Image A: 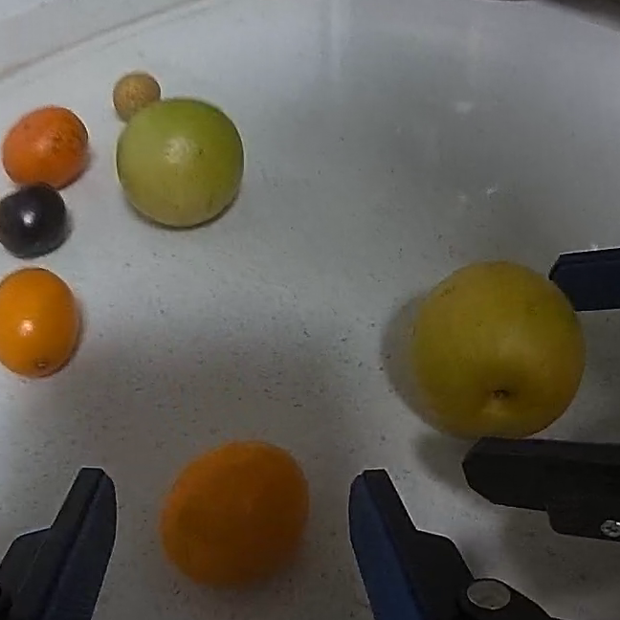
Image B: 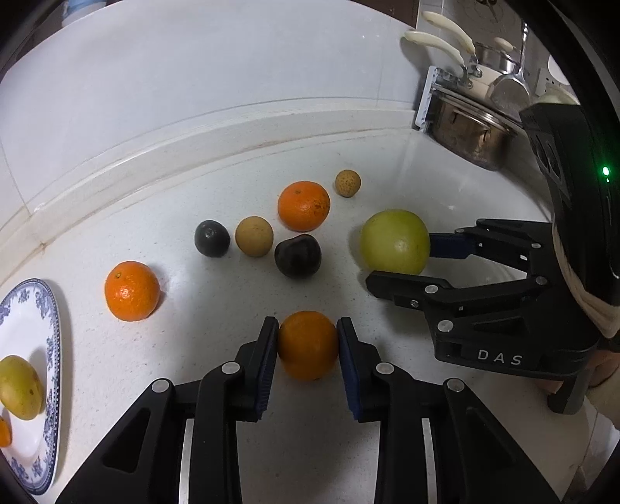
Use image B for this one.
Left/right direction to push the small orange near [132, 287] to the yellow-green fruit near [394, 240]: right.
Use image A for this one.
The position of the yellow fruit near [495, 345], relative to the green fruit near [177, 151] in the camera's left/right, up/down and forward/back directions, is 83 mm to the right, 69 mm down and 75 mm back.
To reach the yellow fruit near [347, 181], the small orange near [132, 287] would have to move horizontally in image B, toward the right.
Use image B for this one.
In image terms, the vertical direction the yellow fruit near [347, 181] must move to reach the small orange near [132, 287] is down.
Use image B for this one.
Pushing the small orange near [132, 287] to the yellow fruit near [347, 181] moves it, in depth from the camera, farther
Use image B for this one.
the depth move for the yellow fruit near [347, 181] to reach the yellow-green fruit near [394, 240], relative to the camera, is closer
